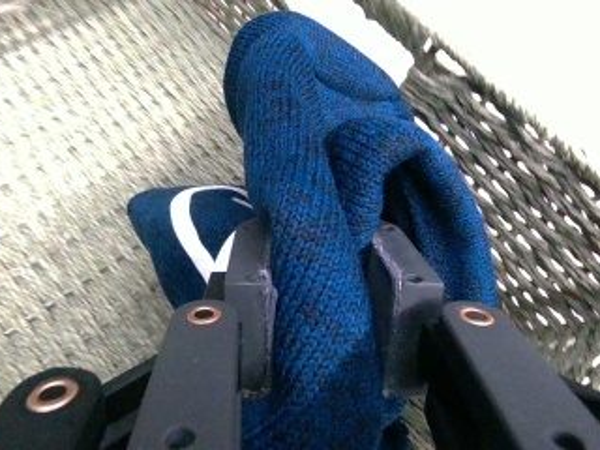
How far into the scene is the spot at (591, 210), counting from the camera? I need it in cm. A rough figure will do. 16
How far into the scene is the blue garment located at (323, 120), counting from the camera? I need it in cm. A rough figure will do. 11
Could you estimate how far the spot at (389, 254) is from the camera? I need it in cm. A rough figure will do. 9
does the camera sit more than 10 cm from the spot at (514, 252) yes
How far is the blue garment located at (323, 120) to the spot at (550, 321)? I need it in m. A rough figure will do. 0.18
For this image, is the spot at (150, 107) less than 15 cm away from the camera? no
